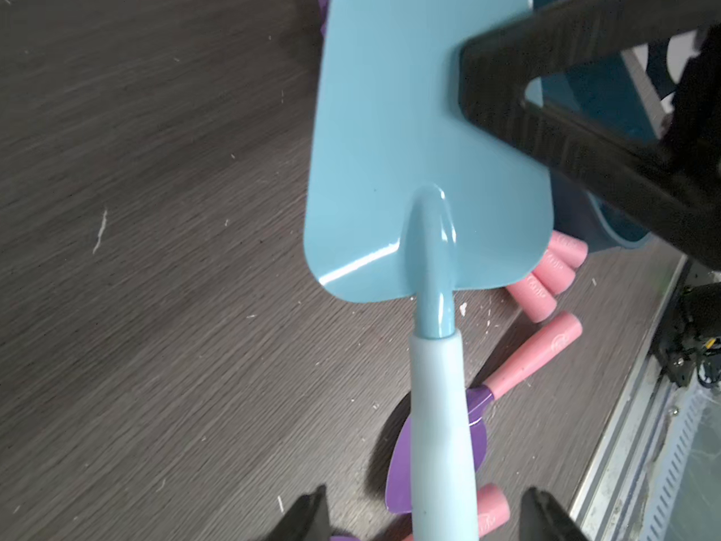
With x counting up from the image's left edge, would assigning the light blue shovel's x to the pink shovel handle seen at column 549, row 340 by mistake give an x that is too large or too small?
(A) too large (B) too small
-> B
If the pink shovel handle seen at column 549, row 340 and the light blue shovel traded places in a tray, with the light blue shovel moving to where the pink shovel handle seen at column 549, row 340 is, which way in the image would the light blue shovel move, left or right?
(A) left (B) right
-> B
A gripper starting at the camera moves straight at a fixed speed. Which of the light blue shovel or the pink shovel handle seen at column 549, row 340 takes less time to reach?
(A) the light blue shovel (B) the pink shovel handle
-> A
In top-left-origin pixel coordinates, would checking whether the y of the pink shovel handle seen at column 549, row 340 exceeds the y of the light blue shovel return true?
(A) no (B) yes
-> B
